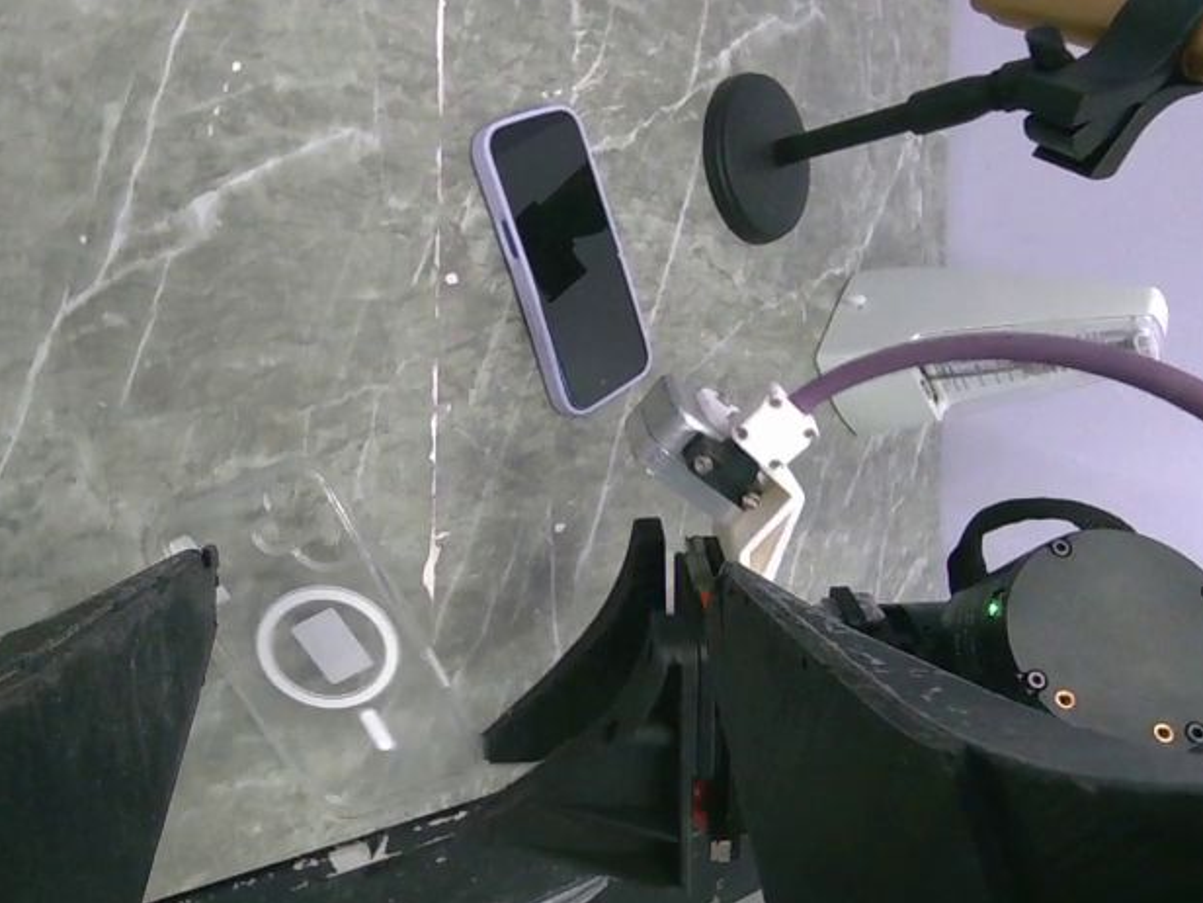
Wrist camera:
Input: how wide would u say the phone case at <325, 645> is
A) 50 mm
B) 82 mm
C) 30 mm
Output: B
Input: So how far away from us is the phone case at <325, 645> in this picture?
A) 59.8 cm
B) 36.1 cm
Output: B
